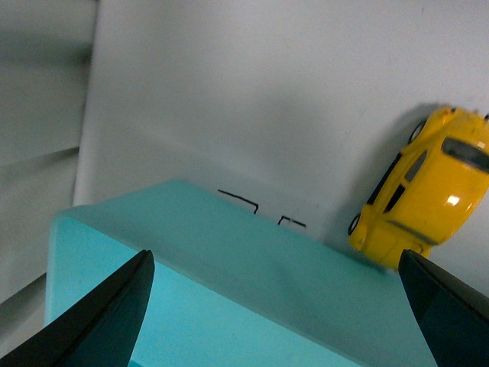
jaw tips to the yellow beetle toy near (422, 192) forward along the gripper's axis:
5.0 cm.
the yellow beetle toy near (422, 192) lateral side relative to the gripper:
Right.
